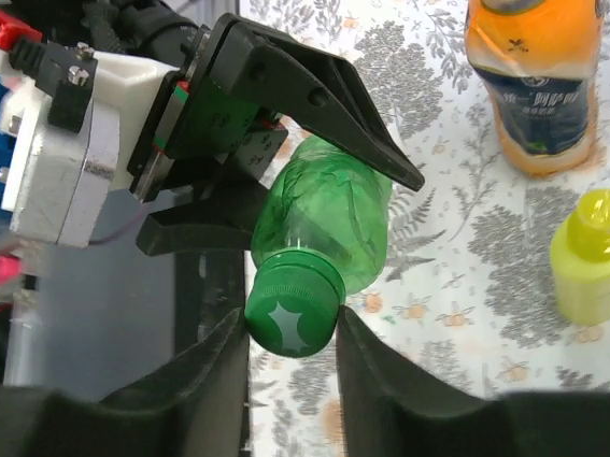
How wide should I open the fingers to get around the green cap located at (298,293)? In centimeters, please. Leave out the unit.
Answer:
2.8
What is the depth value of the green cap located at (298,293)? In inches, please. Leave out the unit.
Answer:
5.2
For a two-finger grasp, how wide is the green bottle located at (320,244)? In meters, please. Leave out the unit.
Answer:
0.055
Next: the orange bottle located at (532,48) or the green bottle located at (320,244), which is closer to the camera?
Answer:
green bottle
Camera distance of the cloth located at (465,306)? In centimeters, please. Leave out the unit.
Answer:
36.0
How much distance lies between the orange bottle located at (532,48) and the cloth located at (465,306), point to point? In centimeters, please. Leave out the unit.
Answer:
21.4
